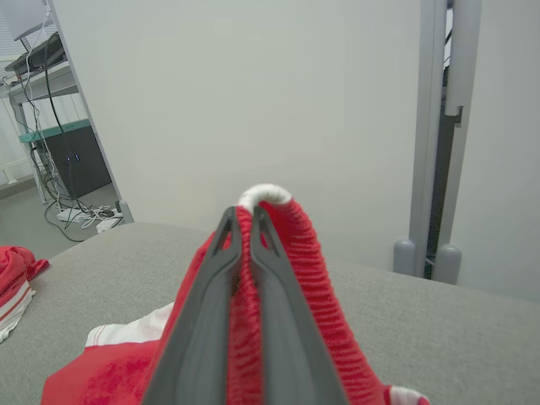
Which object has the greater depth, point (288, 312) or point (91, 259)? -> point (91, 259)
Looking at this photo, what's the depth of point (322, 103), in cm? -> 55.2 cm
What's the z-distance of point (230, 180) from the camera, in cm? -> 73.9 cm
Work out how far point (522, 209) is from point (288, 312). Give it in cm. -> 57.9 cm
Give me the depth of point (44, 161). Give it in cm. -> 157.9 cm
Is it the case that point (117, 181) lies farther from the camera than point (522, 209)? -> yes
